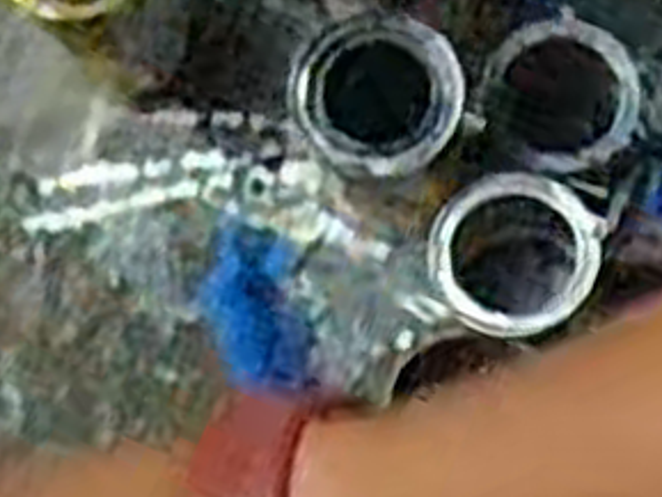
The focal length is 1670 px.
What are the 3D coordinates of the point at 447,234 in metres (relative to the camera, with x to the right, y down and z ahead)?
(0.053, -0.006, 0.761)

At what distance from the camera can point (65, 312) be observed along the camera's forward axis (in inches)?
34.17

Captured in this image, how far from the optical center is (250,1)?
88.1 centimetres

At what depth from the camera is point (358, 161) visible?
2.415 ft

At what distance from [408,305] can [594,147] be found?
12.8 cm

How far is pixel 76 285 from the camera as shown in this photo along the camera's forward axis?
2.855ft

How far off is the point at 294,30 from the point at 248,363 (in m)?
0.175

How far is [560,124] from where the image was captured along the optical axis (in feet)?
2.746

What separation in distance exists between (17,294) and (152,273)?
70 millimetres

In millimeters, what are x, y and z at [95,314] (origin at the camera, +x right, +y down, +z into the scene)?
(-119, 34, 865)

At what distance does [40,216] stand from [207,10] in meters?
0.137

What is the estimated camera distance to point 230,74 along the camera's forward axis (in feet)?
2.902

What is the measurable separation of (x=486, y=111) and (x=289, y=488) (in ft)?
1.726

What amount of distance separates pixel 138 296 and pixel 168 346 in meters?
0.030

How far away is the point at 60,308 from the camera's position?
2.850 feet

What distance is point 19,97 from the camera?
899 millimetres

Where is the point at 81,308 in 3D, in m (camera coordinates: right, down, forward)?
(-0.126, 0.030, 0.867)

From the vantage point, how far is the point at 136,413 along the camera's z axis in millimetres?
856
